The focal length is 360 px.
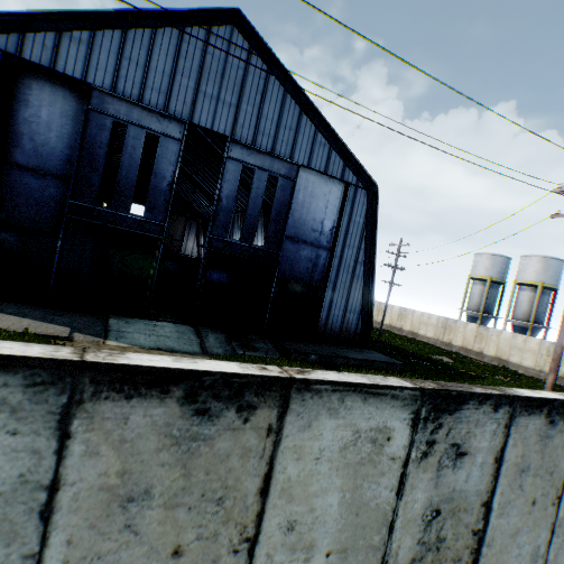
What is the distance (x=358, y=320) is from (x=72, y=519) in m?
24.4

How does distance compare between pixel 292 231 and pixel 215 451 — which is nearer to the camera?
pixel 215 451

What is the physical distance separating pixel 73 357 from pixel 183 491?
101 centimetres

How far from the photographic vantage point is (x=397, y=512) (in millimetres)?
2912

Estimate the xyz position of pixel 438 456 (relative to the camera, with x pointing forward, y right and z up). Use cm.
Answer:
(306, 130, -145)

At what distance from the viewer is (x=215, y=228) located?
19731mm

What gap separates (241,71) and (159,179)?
25.1ft

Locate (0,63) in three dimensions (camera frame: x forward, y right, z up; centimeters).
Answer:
(1460, -1197, 930)

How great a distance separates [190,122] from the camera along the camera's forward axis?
730 inches

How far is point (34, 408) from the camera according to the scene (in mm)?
1655

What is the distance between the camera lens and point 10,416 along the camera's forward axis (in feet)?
5.29

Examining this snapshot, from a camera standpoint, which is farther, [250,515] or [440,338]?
[440,338]

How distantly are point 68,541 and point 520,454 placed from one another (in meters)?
3.88

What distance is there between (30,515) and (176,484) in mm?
712

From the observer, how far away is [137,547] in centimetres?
197

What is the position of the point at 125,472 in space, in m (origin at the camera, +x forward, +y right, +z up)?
(1.89, -0.85, -1.03)

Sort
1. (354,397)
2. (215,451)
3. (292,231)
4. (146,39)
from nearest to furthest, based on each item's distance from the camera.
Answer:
(215,451)
(354,397)
(146,39)
(292,231)

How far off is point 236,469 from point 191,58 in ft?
68.8

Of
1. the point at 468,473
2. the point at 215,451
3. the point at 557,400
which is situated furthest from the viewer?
the point at 557,400

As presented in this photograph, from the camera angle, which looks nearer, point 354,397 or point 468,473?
point 354,397

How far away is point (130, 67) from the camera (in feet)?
55.9

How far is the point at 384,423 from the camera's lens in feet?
8.95

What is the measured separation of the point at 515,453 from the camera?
357 centimetres
